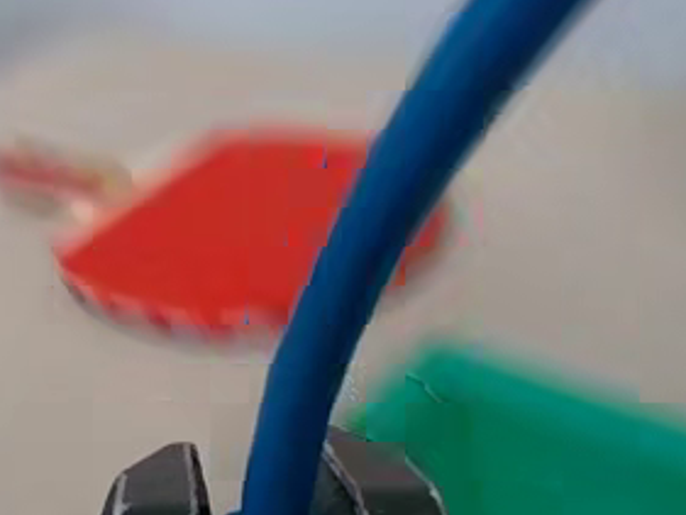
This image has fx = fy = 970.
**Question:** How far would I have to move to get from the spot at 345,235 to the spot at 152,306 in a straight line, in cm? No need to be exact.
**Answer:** Approx. 33 cm.

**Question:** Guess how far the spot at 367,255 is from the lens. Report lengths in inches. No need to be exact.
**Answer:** Approx. 3 in.

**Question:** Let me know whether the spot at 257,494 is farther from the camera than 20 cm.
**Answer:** No.

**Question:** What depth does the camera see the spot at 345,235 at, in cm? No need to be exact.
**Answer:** Approx. 7 cm.

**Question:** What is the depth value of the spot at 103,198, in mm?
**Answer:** Approx. 481 mm.

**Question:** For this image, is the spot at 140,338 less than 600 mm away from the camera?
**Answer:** Yes.

